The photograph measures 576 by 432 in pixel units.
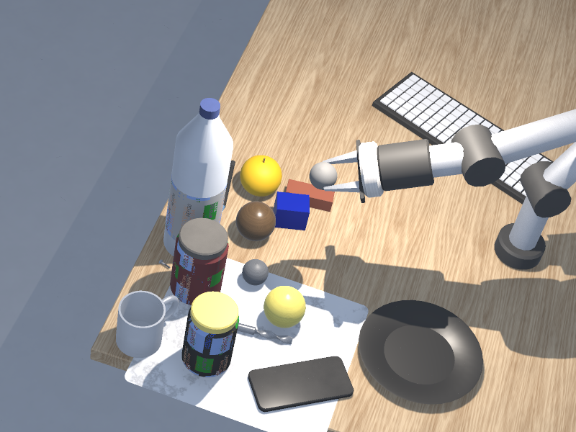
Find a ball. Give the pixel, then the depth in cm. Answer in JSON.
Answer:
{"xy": [255, 272], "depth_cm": 197.8}

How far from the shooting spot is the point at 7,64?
136.65 inches

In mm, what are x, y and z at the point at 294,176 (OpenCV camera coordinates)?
(12, -70, 2189)

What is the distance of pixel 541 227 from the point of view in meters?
2.069

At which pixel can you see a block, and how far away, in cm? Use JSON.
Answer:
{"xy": [291, 210], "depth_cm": 206.9}

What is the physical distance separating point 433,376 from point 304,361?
205 mm

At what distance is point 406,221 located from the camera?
2158 mm

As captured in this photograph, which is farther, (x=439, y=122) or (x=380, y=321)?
(x=439, y=122)

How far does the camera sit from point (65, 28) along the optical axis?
3.611 meters

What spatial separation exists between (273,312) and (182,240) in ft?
0.598

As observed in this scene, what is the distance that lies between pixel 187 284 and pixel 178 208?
121mm

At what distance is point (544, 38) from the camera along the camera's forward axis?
8.441ft

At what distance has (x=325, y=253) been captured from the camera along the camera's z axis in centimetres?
207.9

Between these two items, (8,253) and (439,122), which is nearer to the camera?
(439,122)

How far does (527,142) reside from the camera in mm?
1845

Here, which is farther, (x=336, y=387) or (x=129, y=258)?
(x=129, y=258)

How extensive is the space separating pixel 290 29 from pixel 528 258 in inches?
27.59

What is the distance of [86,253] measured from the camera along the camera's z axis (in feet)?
10.036

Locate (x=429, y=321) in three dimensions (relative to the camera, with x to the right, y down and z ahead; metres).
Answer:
(0.230, 0.171, 2.004)
